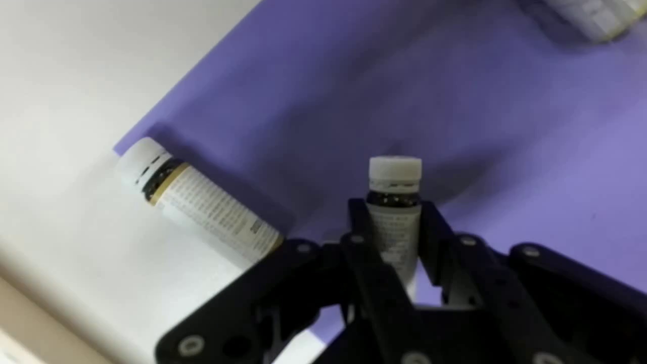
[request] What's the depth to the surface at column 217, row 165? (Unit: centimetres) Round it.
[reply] around 18 centimetres
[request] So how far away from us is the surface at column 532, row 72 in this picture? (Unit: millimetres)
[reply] around 179 millimetres
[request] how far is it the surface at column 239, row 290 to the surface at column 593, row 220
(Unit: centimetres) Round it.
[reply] around 19 centimetres
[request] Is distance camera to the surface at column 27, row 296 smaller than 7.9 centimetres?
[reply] no
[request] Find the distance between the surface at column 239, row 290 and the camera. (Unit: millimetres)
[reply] around 99 millimetres
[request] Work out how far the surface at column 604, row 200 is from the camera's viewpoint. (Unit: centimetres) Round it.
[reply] around 20 centimetres
